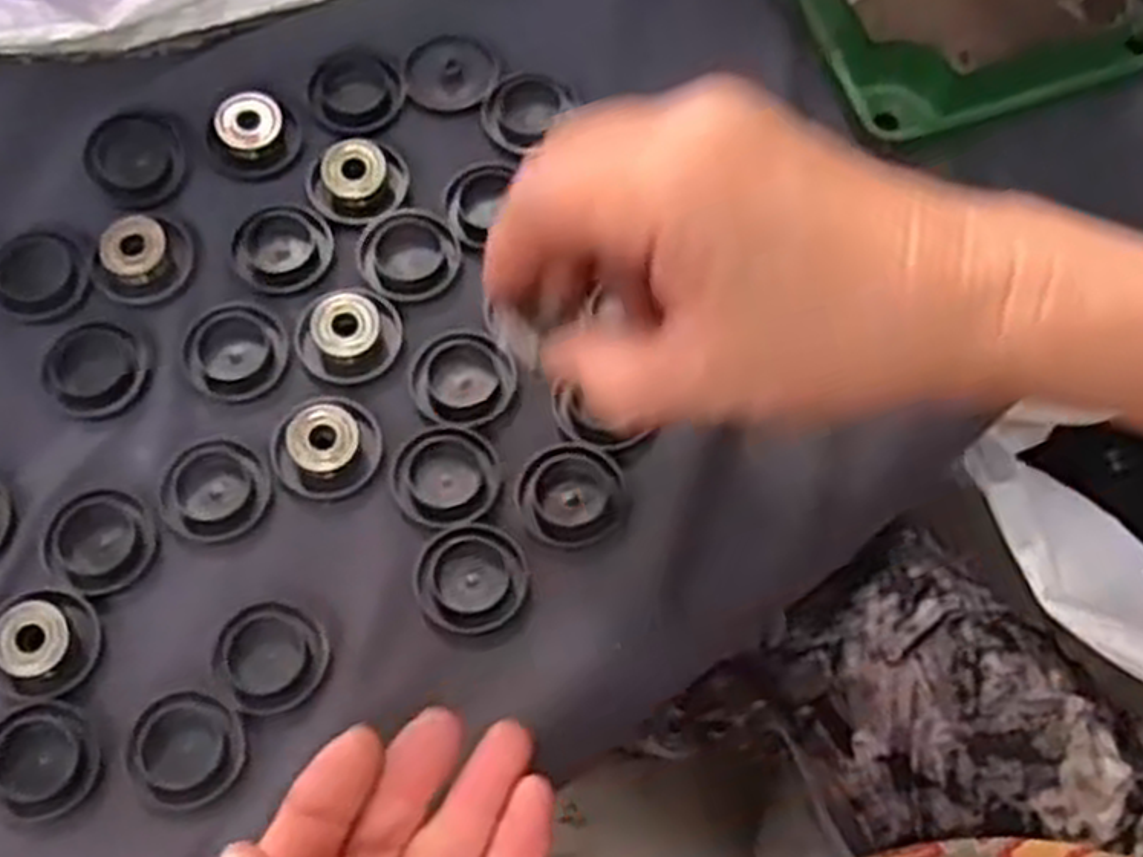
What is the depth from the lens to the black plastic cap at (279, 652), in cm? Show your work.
Edges: (214, 659), (330, 659)
Physical span across the view ≈ 3.4 cm
Span in pixels = 330 − 214 = 116 px
Focal length ≈ 1220 px
Depth = focal length × physical span ÷ span in pixels = 1220 × 3.4 ÷ 116 = 35.8 cm
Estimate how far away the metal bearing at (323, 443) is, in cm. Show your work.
Edges: (323, 402), (323, 484)
Physical span across the view ≈ 2.5 cm
Span in pixels = 484 − 402 = 82 px
Depth = focal length × physical span ÷ span in pixels = 1220 × 2.5 ÷ 82 = 37.2 cm
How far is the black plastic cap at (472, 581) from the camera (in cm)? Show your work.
Edges: (415, 581), (529, 581)
Physical span across the view ≈ 3.4 cm
Span in pixels = 529 − 415 = 114 px
Depth = focal length × physical span ÷ span in pixels = 1220 × 3.4 ÷ 114 = 36.4 cm
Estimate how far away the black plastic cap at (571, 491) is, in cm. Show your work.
Edges: (518, 497), (624, 497)
Physical span across the view ≈ 3.3 cm
Span in pixels = 624 − 518 = 106 px
Depth = focal length × physical span ÷ span in pixels = 1220 × 3.3 ÷ 106 = 38.0 cm
